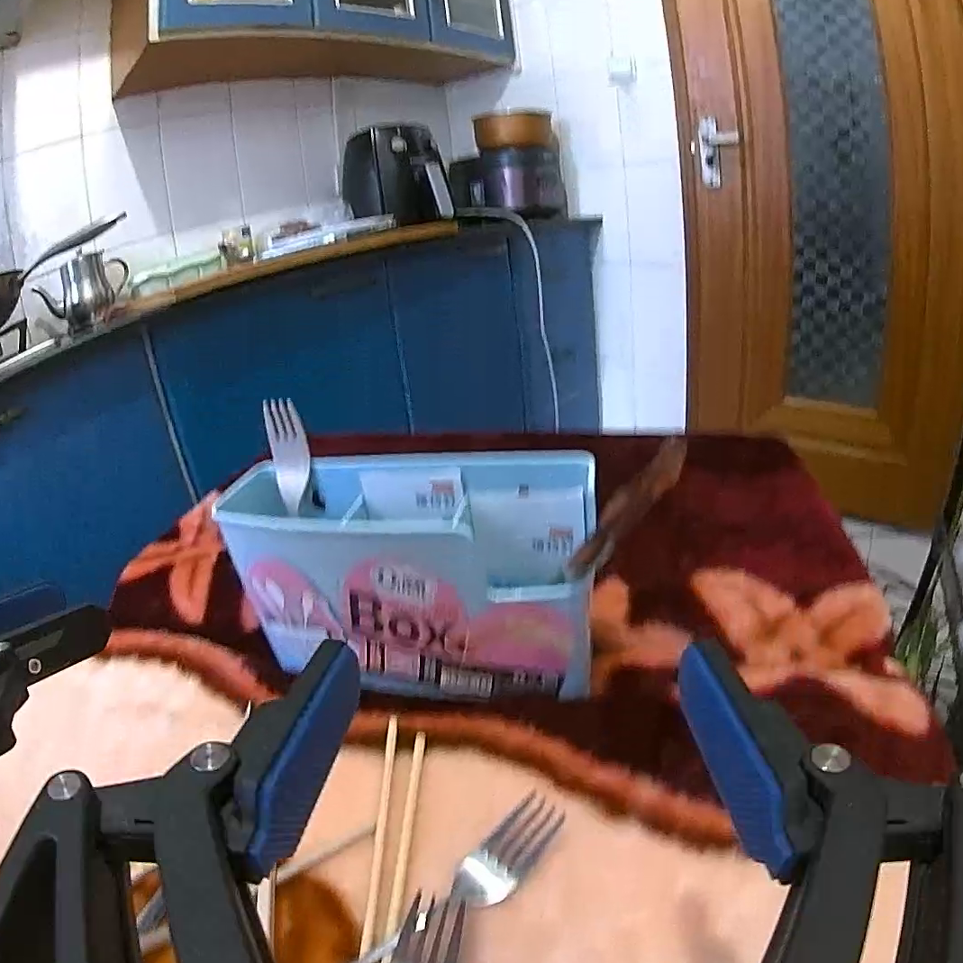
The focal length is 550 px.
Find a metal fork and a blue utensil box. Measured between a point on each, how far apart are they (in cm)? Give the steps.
Metal fork: pixel (426, 953), depth ≈ 15.3 cm
Blue utensil box: pixel (396, 576), depth ≈ 23.9 cm
Difference in the image plane ≈ 13.7 cm
Depth difference = 23.9 - 15.3 = 8.6 cm
Straight-line distance = sqrt(difference in the image plane^2 + depth difference^2) = sqrt(13.7^2 + 8.6^2) = 16.2 cm
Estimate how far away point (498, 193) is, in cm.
129.4
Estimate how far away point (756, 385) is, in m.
1.32
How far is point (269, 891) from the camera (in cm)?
16.7
